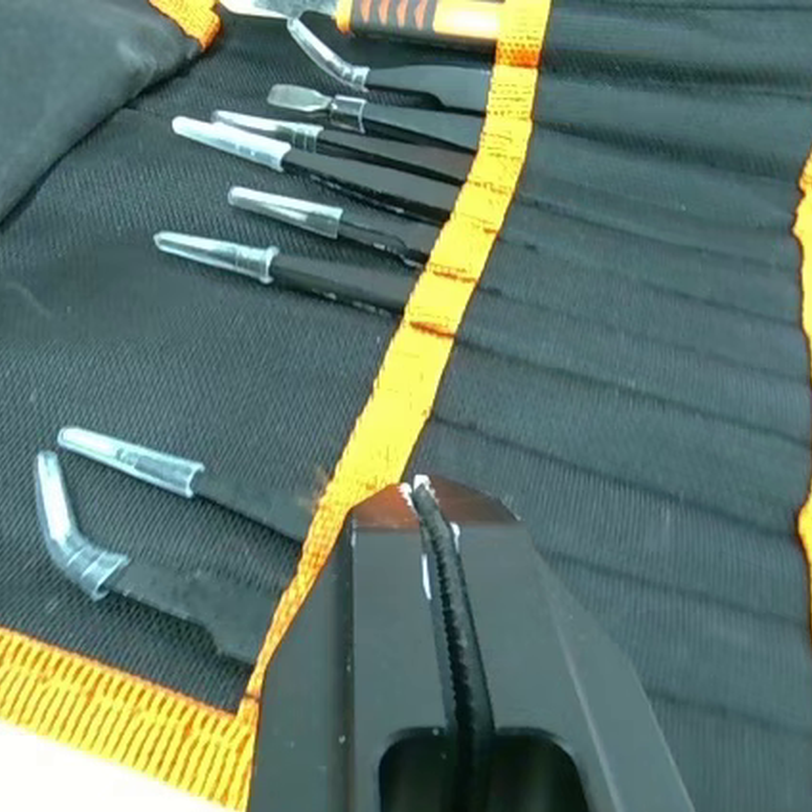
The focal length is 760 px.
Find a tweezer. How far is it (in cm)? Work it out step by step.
Pixel: (443, 163)
Endpoints: (213, 113), (467, 170)
Apparent span = sqrt((467 - 213)^2 + (170 - 113)^2) = 260 px
Actual span: about 5.7 cm
Depth = focal length * actual span / apparent span = 760 * 5.7 / 260 = 16.7 cm
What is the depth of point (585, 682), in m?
0.06
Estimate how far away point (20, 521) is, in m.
0.11
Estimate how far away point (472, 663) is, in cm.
6.2
